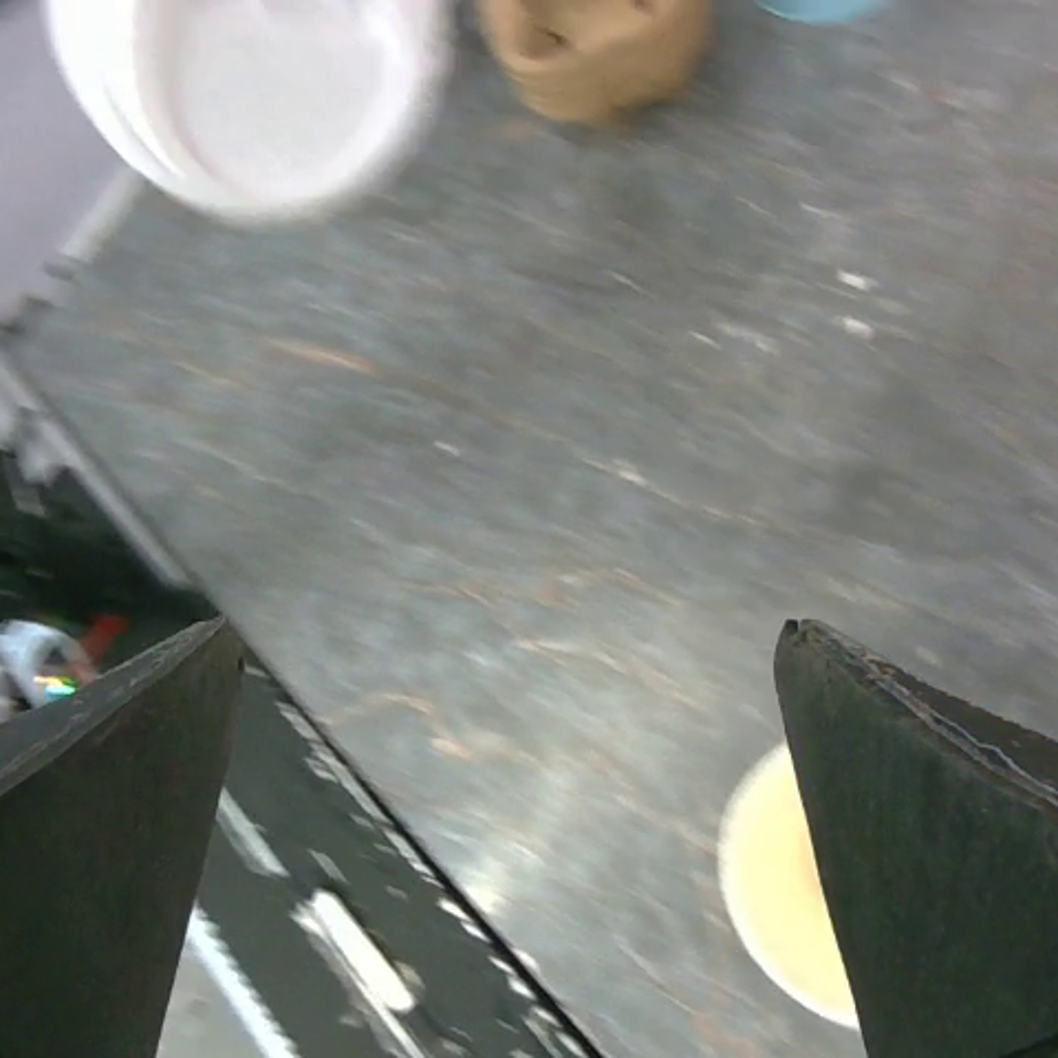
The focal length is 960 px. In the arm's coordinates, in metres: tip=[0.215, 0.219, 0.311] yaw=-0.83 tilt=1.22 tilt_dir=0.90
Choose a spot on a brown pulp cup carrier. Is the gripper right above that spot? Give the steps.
Brown pulp cup carrier: pixel (600, 56)
Going straight down, the gripper lands at: (787, 758)
Error right in the picture ≈ -0.049 m
Error up in the picture ≈ 0.330 m
Picture right, in the arm's axes = (cos(yaw), sin(yaw)) = (cos(-0.83), sin(-0.83)) = (0.675, -0.738)
Picture up, in the arm's axes = (-sin(yaw), cos(yaw)) = (0.738, 0.675)
Move = error right * picture right + error up * picture up = -0.049 * (0.675, -0.738) + 0.330 * (0.738, 0.675) = (0.210, 0.259) m
New position = tip + move = (0.215, 0.219) + (0.210, 0.259) = (0.425, 0.478) m
Distance to move = sqrt(0.210^2 + 0.259^2) = 0.333 m
Lined up (within 0.02 m)? 0.333 >= 0.02, so no
